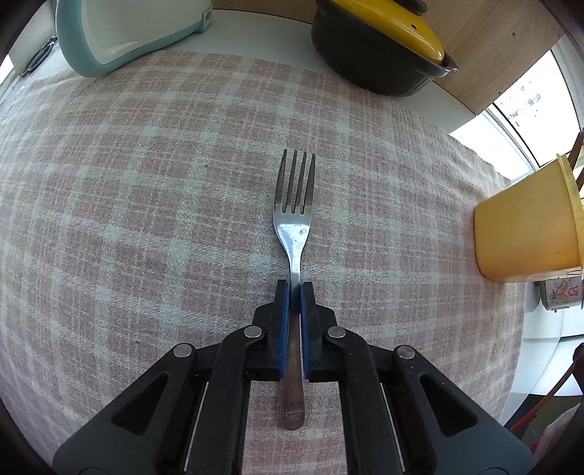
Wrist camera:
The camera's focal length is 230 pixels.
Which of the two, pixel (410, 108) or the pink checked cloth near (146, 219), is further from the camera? pixel (410, 108)
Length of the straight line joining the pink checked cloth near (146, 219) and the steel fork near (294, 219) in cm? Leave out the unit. 9.3
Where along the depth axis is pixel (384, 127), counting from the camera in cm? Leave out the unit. 18.7
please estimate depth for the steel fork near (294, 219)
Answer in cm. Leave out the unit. 13.7
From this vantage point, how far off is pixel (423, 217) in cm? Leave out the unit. 17.4
